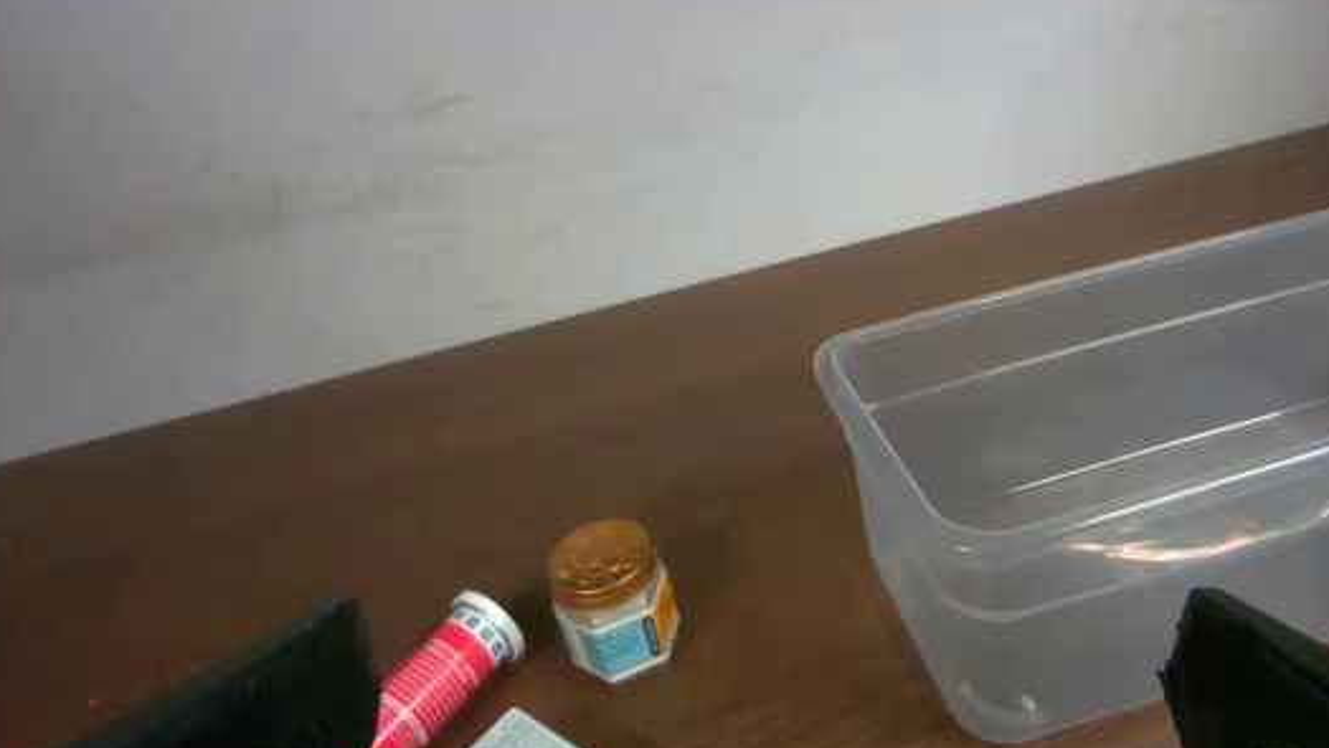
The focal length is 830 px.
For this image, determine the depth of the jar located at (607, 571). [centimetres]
29.6 cm
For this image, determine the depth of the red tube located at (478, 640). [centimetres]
30.8 cm
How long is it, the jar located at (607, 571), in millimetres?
59 mm
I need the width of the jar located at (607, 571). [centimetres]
4.1 cm
